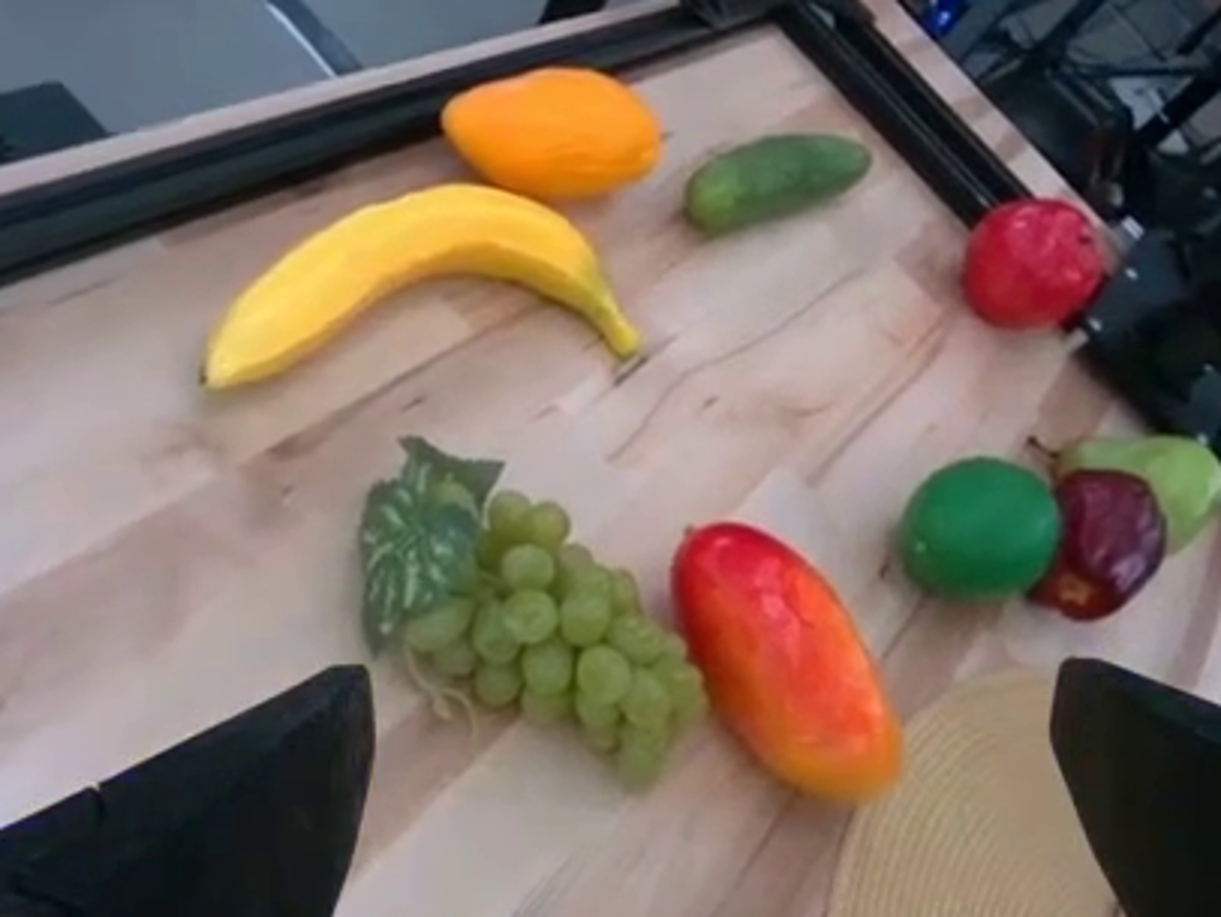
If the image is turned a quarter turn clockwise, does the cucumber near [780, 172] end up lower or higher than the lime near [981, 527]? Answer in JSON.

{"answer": "higher"}

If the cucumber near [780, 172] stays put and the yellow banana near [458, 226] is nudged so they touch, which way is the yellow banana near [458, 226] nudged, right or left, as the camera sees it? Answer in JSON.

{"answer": "right"}

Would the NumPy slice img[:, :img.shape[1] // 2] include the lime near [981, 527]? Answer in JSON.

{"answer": "no"}

